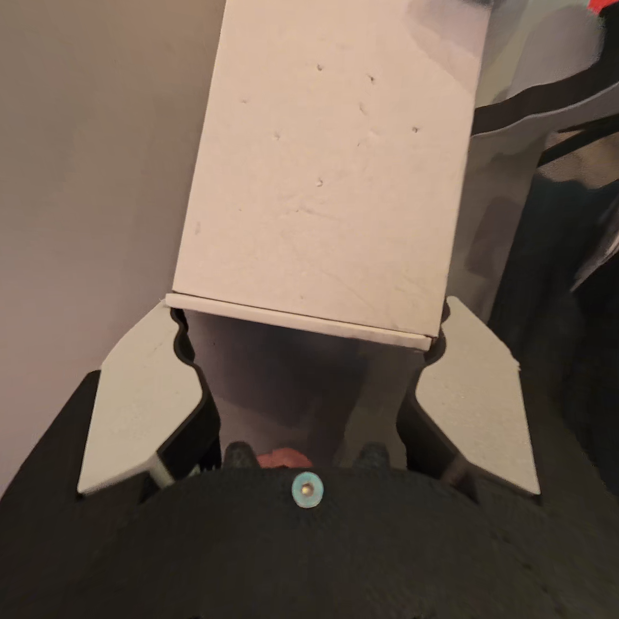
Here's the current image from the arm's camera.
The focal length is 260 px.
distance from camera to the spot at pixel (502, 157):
0.207 m
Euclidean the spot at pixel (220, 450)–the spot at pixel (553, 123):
0.265 m
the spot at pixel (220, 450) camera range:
0.157 m
